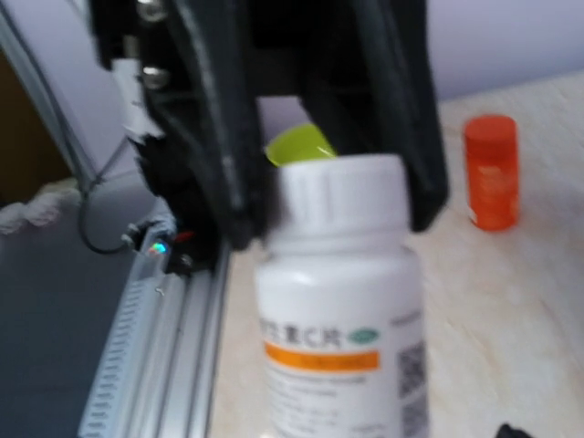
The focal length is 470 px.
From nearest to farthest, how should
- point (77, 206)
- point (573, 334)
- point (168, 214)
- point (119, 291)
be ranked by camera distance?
1. point (573, 334)
2. point (119, 291)
3. point (168, 214)
4. point (77, 206)

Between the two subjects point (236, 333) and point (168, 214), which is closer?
point (236, 333)

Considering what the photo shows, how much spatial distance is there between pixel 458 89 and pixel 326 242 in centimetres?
74.5

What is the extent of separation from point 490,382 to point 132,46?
0.331m

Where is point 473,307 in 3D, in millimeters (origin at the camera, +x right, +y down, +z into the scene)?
(162, 77, 386)

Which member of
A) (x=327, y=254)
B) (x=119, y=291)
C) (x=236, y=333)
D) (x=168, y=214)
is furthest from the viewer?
(x=168, y=214)

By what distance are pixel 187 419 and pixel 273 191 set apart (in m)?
0.356

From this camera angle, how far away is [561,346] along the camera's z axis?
32.9cm

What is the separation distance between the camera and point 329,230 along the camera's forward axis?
0.237 feet

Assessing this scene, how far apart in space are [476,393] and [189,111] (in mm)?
309

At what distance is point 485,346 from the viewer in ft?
1.156

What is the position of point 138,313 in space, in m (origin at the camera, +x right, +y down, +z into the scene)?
(-0.167, 0.105, 0.501)

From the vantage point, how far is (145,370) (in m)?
0.432

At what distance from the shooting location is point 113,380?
43.1 cm

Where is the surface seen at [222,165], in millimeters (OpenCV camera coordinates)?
(-11, -9, 75)

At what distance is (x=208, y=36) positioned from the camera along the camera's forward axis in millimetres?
78

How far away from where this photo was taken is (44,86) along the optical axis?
68.9cm

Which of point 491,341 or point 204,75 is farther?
point 491,341

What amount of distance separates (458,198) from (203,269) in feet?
0.991

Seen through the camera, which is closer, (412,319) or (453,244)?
(412,319)

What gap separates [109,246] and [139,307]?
0.163 metres

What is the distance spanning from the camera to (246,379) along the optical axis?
0.395 meters

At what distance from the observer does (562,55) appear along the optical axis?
696mm
